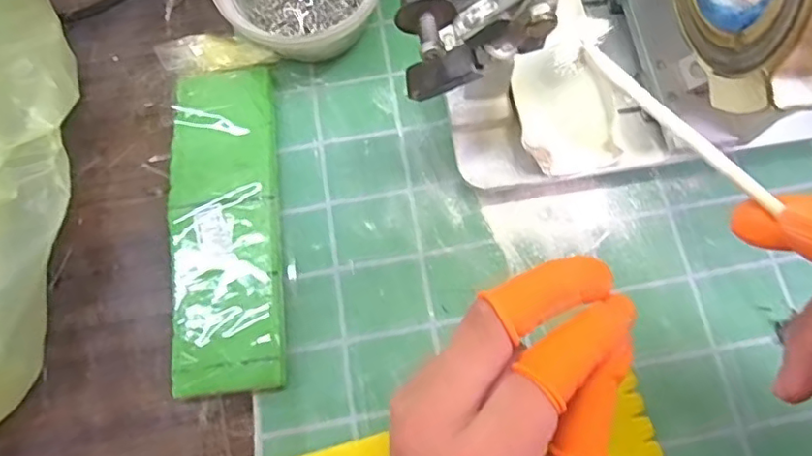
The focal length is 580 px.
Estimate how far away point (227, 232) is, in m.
0.313
